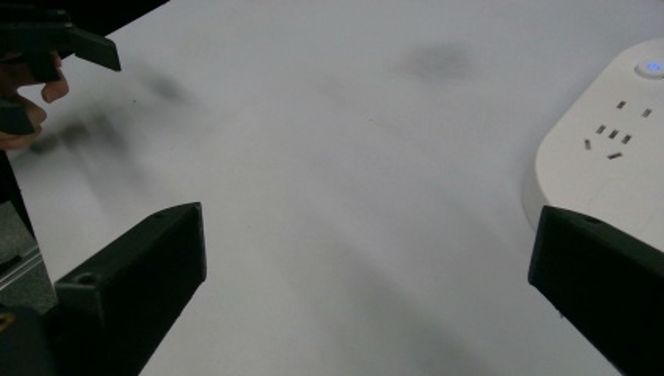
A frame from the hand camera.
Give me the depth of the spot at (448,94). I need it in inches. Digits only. 11
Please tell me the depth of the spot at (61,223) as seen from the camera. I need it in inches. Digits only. 11
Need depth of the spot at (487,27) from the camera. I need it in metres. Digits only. 0.32
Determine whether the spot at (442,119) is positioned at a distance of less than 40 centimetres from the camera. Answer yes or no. yes
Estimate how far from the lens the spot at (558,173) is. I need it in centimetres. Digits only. 18
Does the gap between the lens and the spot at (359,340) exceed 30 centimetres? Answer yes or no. no
